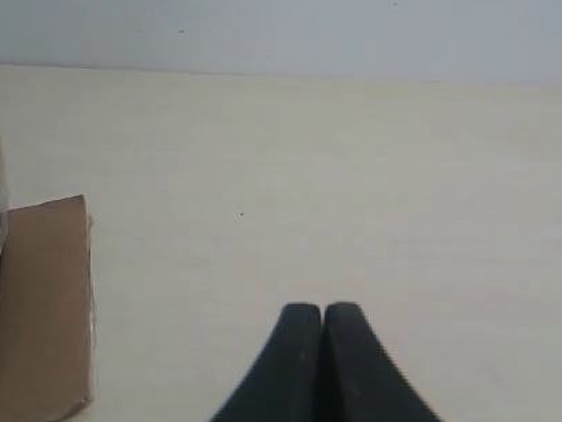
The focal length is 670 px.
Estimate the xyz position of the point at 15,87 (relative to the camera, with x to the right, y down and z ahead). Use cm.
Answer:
(-24.8, -11.7, 64.7)

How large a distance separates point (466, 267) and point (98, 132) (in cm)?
32.8

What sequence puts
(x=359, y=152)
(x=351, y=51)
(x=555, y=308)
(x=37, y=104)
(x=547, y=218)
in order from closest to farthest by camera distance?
(x=555, y=308)
(x=547, y=218)
(x=359, y=152)
(x=37, y=104)
(x=351, y=51)

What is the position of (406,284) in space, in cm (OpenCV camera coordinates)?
(7.8, 4.6, 42.2)

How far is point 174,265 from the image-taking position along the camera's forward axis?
43.5 cm

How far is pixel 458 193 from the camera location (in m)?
0.51

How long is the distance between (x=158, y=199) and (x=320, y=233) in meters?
0.12

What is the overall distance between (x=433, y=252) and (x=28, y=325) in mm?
249

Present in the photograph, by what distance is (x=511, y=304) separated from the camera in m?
0.41

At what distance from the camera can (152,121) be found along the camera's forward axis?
598 millimetres

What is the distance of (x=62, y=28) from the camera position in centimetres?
66.6

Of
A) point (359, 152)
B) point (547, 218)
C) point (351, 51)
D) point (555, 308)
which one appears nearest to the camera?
point (555, 308)

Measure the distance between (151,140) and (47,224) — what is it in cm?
13.8

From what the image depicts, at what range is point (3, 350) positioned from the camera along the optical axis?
0.36m

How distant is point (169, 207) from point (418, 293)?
0.615 feet

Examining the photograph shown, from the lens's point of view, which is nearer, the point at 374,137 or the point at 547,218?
the point at 547,218

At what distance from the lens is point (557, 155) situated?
1.844ft

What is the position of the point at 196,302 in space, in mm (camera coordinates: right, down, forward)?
(-49, 53, 406)

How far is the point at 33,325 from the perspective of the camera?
379mm

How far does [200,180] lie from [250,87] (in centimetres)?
17.7

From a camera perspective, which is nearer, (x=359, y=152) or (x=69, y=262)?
(x=69, y=262)

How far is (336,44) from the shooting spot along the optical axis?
2.179 ft
